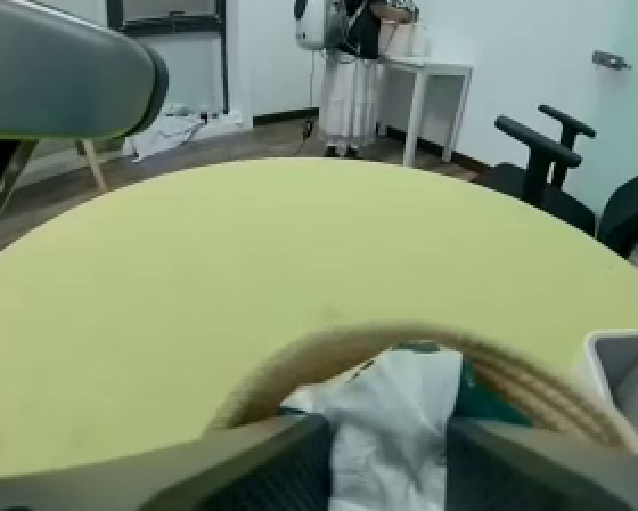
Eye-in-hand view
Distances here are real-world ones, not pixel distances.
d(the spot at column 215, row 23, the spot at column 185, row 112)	0.7 m
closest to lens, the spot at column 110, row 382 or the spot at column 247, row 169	The spot at column 110, row 382
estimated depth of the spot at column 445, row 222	0.4 m
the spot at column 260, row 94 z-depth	2.5 m
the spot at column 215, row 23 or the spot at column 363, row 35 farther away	The spot at column 215, row 23
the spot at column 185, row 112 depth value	2.3 m
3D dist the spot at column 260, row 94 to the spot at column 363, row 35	1.1 m
